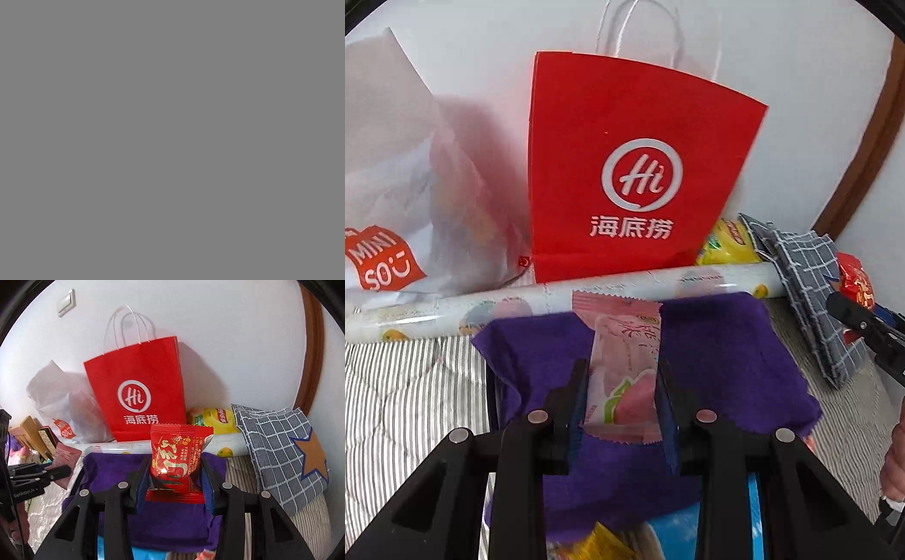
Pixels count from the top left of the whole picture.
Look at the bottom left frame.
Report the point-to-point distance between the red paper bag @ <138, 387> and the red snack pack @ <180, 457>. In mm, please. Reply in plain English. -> roughly 221 millimetres
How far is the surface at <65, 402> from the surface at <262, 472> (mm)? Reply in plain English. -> 504 millimetres
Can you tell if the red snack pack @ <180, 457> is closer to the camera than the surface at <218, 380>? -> yes
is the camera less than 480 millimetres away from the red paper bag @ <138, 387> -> yes
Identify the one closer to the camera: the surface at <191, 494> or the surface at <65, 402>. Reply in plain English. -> Closer: the surface at <191, 494>
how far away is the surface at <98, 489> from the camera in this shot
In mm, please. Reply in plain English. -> The surface at <98, 489> sits about 262 millimetres away.
